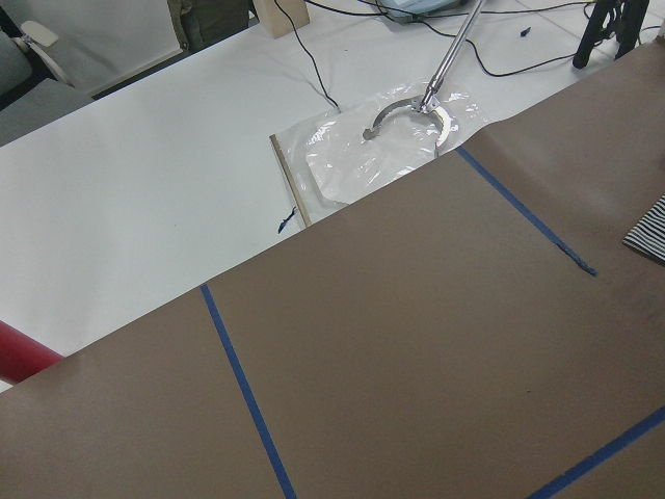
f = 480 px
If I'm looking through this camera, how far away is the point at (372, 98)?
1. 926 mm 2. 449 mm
1.
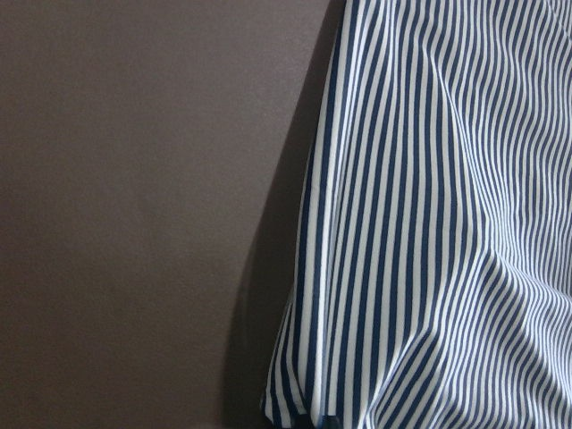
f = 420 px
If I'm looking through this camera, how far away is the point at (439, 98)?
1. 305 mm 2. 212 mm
2.
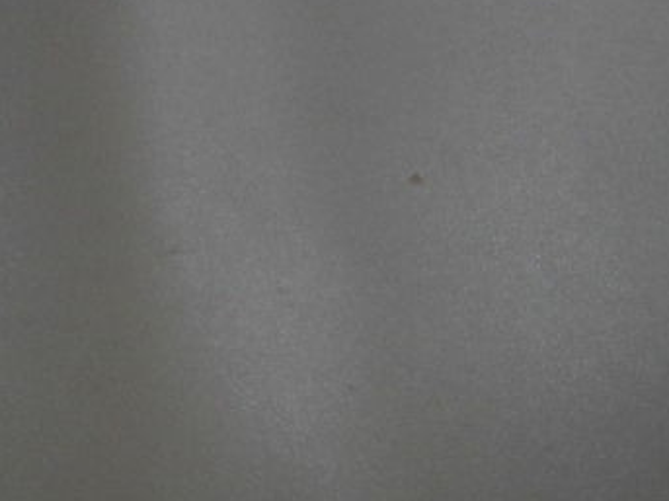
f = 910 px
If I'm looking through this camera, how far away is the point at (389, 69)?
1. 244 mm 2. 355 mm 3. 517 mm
1.
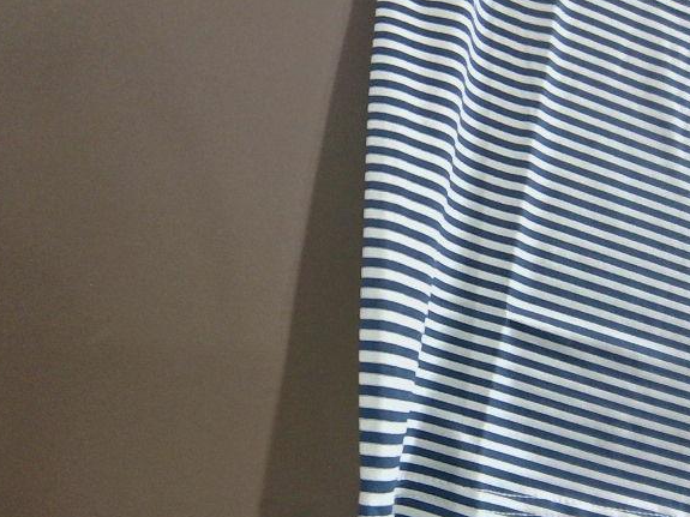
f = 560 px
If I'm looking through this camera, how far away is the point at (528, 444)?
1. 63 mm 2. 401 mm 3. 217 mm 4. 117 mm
3.
